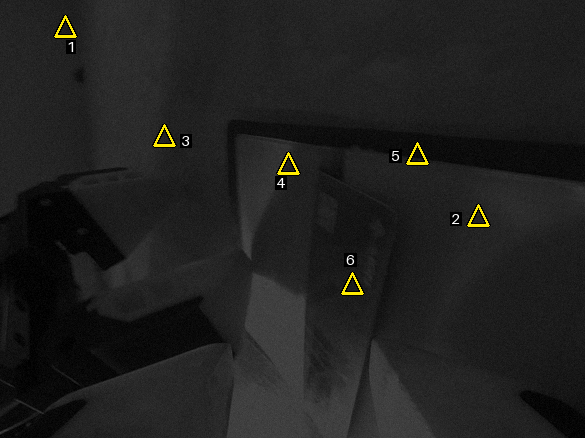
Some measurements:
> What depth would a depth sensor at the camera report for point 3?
Around 254 millimeters.
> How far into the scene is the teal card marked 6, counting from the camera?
Looks like 112 millimeters.
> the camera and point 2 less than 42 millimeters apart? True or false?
false
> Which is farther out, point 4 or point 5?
point 4
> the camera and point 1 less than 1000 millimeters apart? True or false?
true
